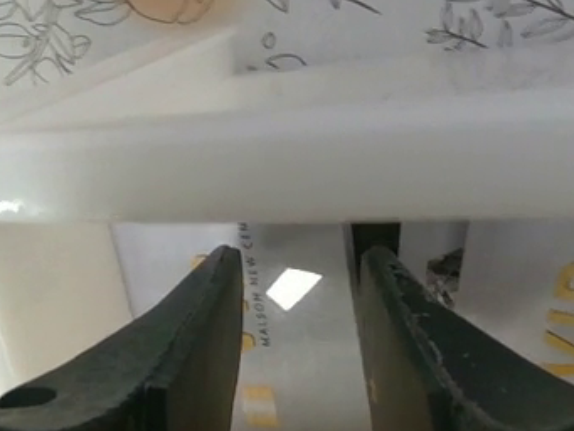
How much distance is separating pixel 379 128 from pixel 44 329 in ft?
0.490

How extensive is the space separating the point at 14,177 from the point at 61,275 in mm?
105

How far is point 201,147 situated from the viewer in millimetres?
72

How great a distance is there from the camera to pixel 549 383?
0.255 feet

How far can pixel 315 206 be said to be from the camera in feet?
0.232

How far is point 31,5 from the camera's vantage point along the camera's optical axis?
160 mm

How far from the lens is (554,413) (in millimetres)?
69

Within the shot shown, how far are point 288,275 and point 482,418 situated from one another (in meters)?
0.098

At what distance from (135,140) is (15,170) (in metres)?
0.016

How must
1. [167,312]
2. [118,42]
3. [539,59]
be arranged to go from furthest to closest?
[118,42] → [539,59] → [167,312]

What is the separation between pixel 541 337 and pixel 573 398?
77 millimetres

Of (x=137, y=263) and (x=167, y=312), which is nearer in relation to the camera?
(x=167, y=312)

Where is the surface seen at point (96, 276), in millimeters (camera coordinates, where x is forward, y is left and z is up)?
(181, 46, -15)

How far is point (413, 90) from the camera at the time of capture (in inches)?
5.08

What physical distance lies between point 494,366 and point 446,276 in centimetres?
6.6

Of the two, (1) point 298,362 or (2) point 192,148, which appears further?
(1) point 298,362

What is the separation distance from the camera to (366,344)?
0.146m

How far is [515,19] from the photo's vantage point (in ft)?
0.426

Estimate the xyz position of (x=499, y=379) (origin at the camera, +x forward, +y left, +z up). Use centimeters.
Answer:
(7.9, -2.3, -1.8)

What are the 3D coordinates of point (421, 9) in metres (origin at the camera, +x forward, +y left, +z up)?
(0.134, -0.025, 0.039)

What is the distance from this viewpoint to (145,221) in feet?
0.260

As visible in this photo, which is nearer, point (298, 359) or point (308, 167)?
point (308, 167)

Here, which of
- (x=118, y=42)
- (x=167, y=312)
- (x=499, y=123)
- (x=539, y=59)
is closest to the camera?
(x=499, y=123)
